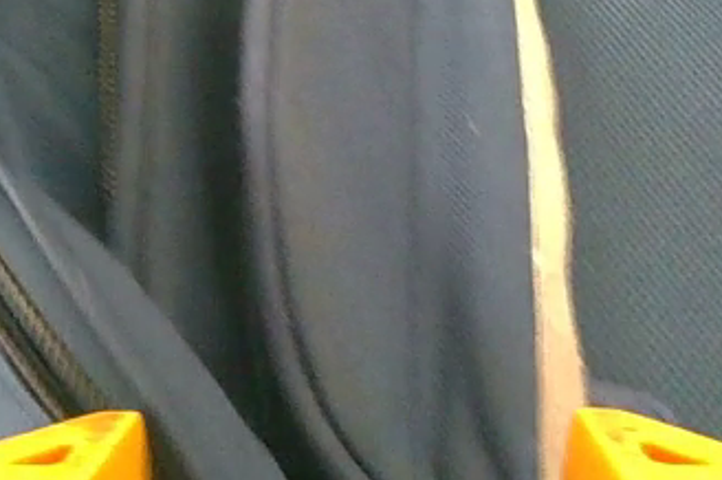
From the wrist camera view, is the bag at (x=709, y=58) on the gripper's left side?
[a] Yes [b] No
[b]

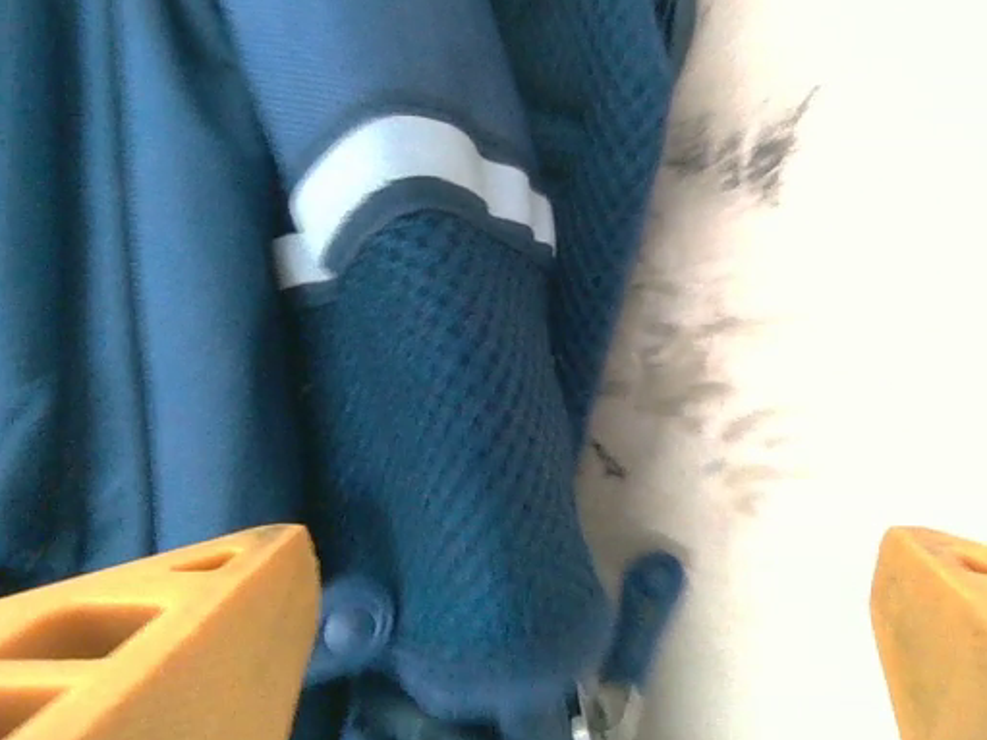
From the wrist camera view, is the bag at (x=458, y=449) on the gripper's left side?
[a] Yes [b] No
[a]

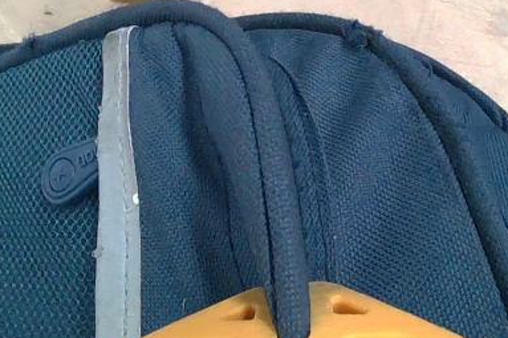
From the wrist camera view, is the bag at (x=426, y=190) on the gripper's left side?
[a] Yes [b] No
[b]

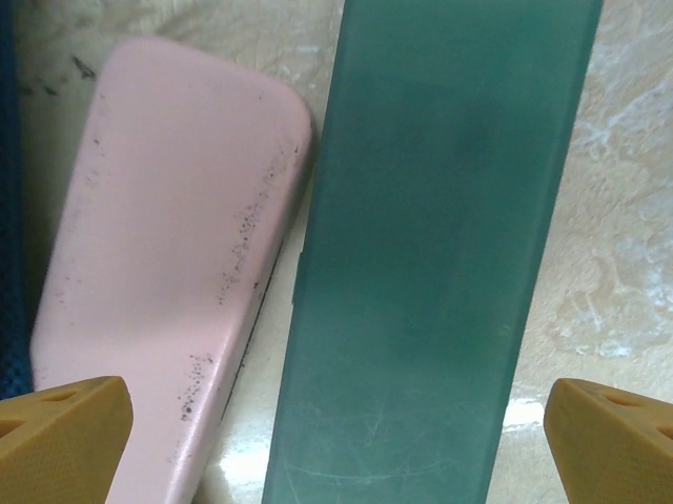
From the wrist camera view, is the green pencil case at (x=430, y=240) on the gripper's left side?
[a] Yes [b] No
[b]

